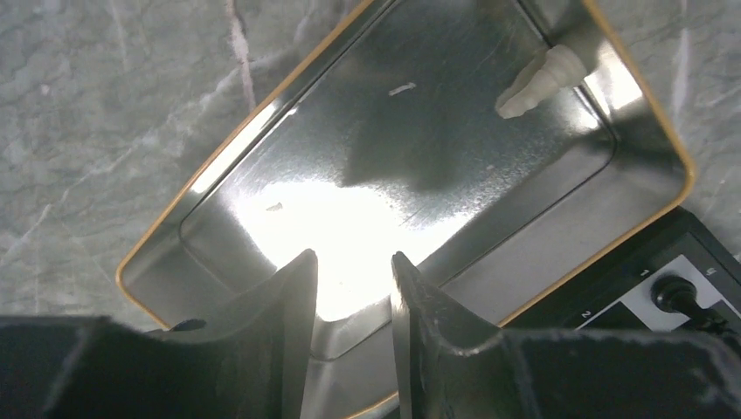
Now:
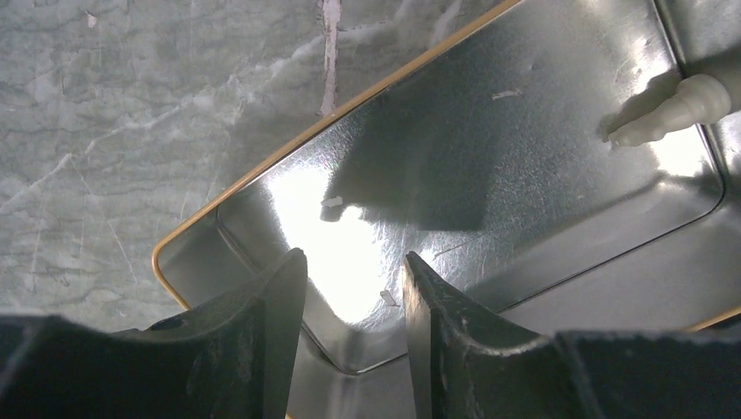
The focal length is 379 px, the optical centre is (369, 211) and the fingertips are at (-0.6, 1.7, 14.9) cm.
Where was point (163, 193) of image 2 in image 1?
[134, 225]
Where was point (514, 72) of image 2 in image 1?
[403, 68]
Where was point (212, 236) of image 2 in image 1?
[178, 254]
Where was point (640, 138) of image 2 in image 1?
[519, 108]
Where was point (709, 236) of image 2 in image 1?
[612, 183]
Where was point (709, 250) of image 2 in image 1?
[614, 195]
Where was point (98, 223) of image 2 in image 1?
[84, 260]
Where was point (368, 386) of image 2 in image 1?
[337, 370]
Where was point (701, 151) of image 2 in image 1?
[586, 108]
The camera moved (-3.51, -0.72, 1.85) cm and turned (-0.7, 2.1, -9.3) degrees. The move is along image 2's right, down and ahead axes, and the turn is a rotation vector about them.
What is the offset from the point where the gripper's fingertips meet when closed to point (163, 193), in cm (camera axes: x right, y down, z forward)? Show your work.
Match in image 1: (134, 225)
Lens distortion: small
Without the rotation = (134, 225) rotated by (0.7, -2.1, 9.3) degrees = (116, 180)
Shift in x = 116 − 163 = -47 px
Pixels from centre = 116 − 369 = -253 px
Depth = (focal length × move right − pixels from centre × move ahead) ÷ shift = (379 × (-3.51) − (-253) × 1.85) ÷ (-47) = (-1330.29 − (-468.05)) ÷ (-47) = -862.24 ÷ (-47) = 18.3 cm
Right of the camera = (x − centre x) × depth ÷ focal length = (163 − 369) × 18.3 ÷ 379 = -9.9 cm
Down from the camera = (y − centre y) × depth ÷ focal length = (193 − 211) × 18.3 ÷ 379 = -0.9 cm
Offset = (right, down, depth) − fingertips = (-9.9, -0.9, 18.3) − (-0.6, 1.7, 14.9) = (-9.3, -2.6, 3.4) cm
Is that point where the fingertips would close? no
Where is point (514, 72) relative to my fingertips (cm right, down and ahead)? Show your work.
Match in image 1: (403, 68)
Lens distortion: small
Without the rotation = (403, 68) rotated by (0.7, -2.1, 9.3) degrees = (412, 70)
Shift in x = 412 − 514 = -102 px
Pixels from centre = 412 − 369 = 43 px
Depth = (focal length × move right − pixels from centre × move ahead) ÷ shift = (379 × (-3.51) − 43 × 1.85) ÷ (-102) = (-1330.29 − 79.55) ÷ (-102) = -1409.84 ÷ (-102) = 13.8 cm
Right of the camera = (x − centre x) × depth ÷ focal length = (514 − 369) × 13.8 ÷ 379 = 5.3 cm
Down from the camera = (y − centre y) × depth ÷ focal length = (72 − 211) × 13.8 ÷ 379 = -5.1 cm
Offset = (right, down, depth) − fingertips = (5.3, -5.1, 13.8) − (-0.6, 1.7, 14.9) = (5.9, -6.8, -1.1) cm
Is that point where the fingertips would close? no
